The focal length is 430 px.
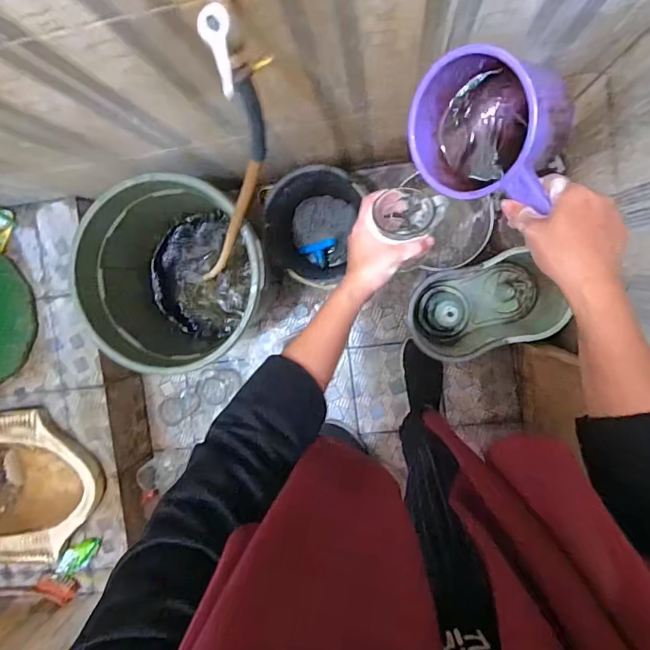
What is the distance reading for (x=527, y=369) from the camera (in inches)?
43.65

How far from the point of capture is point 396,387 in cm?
122.3

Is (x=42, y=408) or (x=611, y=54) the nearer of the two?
(x=611, y=54)

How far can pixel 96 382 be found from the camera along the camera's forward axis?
117.2 centimetres

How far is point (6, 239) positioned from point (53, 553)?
831 mm

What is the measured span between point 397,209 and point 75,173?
81.7cm

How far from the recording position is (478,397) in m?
1.194

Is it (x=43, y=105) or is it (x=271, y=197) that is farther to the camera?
(x=271, y=197)

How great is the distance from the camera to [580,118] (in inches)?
32.75

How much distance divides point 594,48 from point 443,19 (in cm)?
29.5

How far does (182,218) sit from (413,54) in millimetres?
726

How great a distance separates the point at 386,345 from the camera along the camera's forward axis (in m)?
1.228

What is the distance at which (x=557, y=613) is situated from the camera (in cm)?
22.6

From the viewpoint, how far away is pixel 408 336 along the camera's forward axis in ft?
3.874

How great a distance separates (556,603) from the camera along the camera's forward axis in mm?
232

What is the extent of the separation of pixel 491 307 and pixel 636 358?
872 mm

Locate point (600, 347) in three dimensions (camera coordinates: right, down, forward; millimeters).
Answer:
(212, 16, 330)

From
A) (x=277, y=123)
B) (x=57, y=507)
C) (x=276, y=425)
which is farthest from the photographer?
(x=57, y=507)

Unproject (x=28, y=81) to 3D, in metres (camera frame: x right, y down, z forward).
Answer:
(-0.389, -0.322, 0.560)

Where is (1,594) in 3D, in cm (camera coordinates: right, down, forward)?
(-89.6, 74.2, 127.3)

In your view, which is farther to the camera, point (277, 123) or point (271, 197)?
point (271, 197)

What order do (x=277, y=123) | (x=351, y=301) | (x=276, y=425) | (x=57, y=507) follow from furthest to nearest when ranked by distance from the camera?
1. (x=57, y=507)
2. (x=277, y=123)
3. (x=351, y=301)
4. (x=276, y=425)

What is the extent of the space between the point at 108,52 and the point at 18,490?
4.332 feet
